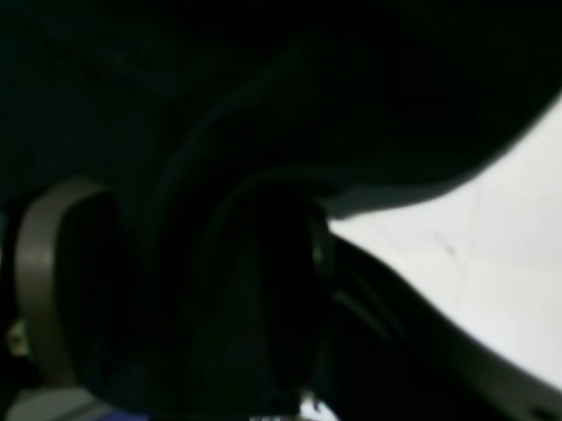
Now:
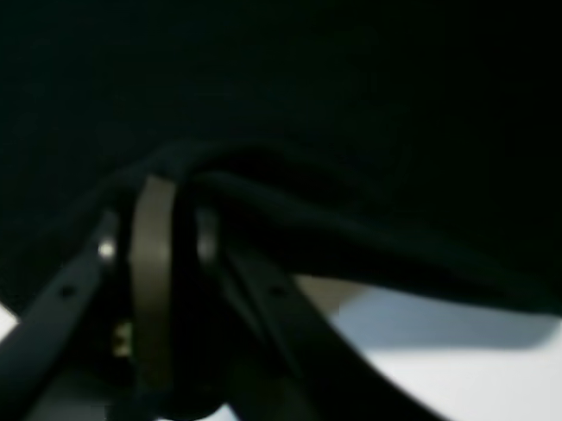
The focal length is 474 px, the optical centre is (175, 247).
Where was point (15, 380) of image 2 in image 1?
on the gripper
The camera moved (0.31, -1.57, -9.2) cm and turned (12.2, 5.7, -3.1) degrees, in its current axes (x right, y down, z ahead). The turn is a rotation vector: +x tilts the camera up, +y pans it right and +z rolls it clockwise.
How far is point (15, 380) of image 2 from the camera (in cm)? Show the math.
Same point in image 1: it moves with the camera, so can't triangulate
Estimated depth ~ 6.2 cm
